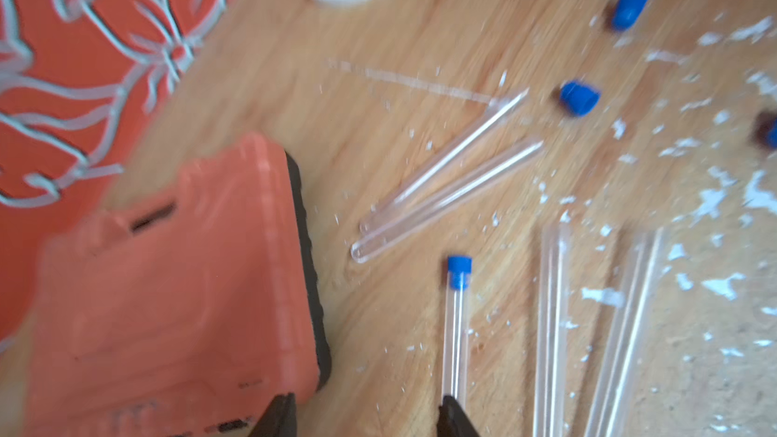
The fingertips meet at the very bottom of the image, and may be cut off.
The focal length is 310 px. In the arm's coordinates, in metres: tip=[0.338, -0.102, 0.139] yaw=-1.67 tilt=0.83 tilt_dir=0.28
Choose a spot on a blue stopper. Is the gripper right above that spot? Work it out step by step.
Blue stopper: at (458, 271)
Spot straight below the gripper: (442, 370)
Error right in the image ≈ 0.016 m
Error up in the image ≈ 0.059 m
Image right, in the arm's axes = (cos(yaw), sin(yaw)) = (cos(-1.67), sin(-1.67)) = (-0.099, -0.995)
Image up, in the arm's axes = (-sin(yaw), cos(yaw)) = (0.995, -0.099)
Move = error right × image right + error up × image up = 0.016 × (-0.099, -0.995) + 0.059 × (0.995, -0.099) = (0.057, -0.022) m
Target = tip + move = (0.338, -0.102) + (0.057, -0.022) = (0.395, -0.124) m
Distance to move = √(0.057² + (-0.022)²) = 0.061 m
Lined up (within 0.02 m)? 0.061 ≥ 0.02, so no
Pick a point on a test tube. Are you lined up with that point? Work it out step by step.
Test tube: at (456, 331)
Spot straight below the gripper: (442, 370)
Error right in the image ≈ 0.011 m
Error up in the image ≈ 0.023 m
Image right, in the arm's axes = (cos(yaw), sin(yaw)) = (cos(-1.67), sin(-1.67)) = (-0.099, -0.995)
Image up, in the arm's axes = (-sin(yaw), cos(yaw)) = (0.995, -0.099)
Move = error right × image right + error up × image up = 0.011 × (-0.099, -0.995) + 0.023 × (0.995, -0.099) = (0.022, -0.013) m
Target = tip + move = (0.338, -0.102) + (0.022, -0.013) = (0.360, -0.115) m
Distance to move = √(0.022² + (-0.013)²) = 0.026 m
Lined up (within 0.02 m)? 0.026 ≥ 0.02, so no
